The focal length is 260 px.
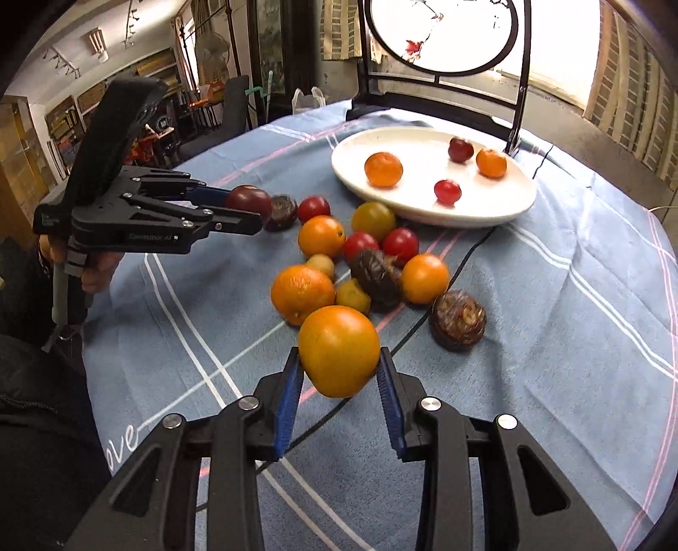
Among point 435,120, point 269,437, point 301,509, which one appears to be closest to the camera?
point 269,437

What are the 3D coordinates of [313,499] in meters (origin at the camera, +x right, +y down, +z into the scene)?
(-0.015, 0.119, 0.111)

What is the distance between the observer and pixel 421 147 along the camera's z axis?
1.148 feet

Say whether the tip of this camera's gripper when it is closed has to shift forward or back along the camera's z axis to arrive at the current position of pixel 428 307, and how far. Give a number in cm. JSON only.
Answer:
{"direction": "forward", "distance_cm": 6.0}

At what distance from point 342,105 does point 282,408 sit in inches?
27.36

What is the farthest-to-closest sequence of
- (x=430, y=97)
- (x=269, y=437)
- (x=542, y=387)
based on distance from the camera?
(x=430, y=97) → (x=542, y=387) → (x=269, y=437)

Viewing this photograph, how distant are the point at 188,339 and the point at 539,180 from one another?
1.700 feet

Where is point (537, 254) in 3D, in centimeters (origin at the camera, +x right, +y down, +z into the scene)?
(20.3, -3.5, 21.2)

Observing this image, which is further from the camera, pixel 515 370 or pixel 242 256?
pixel 242 256

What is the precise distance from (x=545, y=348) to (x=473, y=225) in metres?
0.12

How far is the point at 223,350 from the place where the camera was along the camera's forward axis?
0.17m

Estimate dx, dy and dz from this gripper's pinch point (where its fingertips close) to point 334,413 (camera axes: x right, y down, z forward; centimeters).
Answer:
(-0.5, 3.9, 1.7)

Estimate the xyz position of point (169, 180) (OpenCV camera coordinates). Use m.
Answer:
(-0.143, -0.090, 0.170)

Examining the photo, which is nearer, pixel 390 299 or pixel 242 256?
pixel 390 299

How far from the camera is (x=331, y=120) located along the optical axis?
1.578 feet

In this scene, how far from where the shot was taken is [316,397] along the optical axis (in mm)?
152

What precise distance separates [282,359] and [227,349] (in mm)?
44

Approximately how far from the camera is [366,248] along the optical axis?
0.18 metres

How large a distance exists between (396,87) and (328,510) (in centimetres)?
153.9

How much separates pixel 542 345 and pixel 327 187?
0.28 m

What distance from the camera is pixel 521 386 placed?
0.14 meters

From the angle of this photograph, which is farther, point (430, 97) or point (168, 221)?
point (430, 97)

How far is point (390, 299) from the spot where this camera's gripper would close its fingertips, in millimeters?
61

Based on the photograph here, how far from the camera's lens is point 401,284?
17.7 centimetres

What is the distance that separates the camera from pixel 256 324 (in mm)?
188

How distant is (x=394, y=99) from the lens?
451 mm

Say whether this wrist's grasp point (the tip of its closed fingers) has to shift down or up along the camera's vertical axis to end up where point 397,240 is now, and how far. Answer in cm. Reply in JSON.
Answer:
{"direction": "up", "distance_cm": 7.5}
